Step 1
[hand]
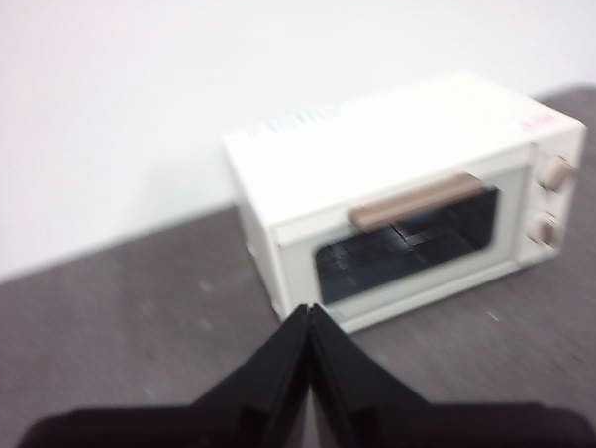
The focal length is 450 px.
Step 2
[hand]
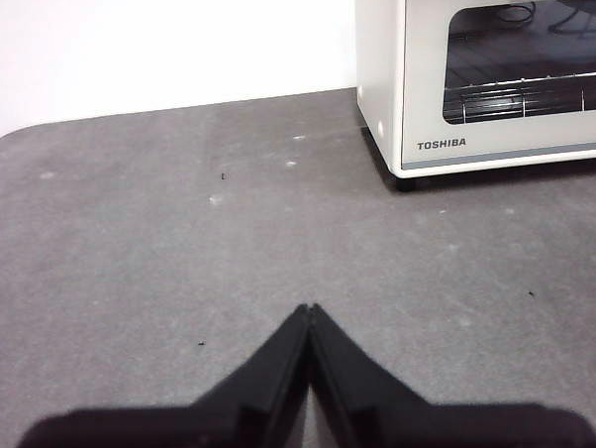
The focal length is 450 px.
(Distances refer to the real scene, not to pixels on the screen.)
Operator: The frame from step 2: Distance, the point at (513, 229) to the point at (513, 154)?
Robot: Straight line: 7.6 cm.
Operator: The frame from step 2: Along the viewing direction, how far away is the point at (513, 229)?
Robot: It's roughly 36.1 cm from the lens.
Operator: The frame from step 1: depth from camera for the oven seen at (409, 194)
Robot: About 44.1 cm.
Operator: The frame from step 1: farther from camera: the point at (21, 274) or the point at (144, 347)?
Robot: The point at (21, 274) is the more distant one.
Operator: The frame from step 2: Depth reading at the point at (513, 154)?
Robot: Looks like 39.4 cm.
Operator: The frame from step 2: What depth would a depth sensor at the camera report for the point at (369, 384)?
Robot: The point at (369, 384) sits about 8.4 cm away.
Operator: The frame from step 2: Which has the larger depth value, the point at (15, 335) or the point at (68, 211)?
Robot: The point at (68, 211) is further away.
